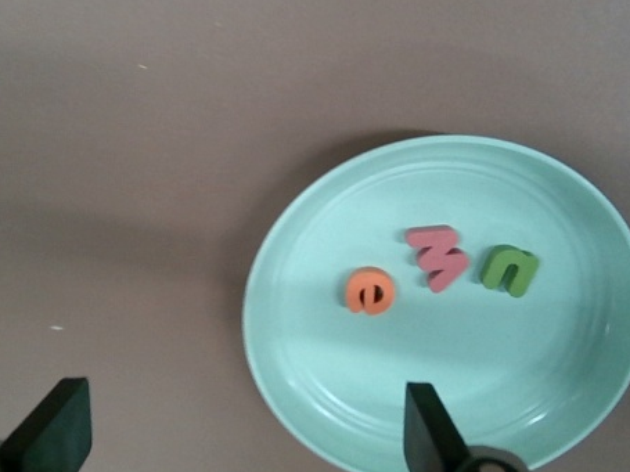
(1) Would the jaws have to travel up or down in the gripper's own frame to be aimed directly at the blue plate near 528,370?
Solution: down
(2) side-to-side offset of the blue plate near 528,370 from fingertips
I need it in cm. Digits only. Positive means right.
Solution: +14.3
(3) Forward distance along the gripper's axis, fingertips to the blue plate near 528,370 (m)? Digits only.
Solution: 0.121
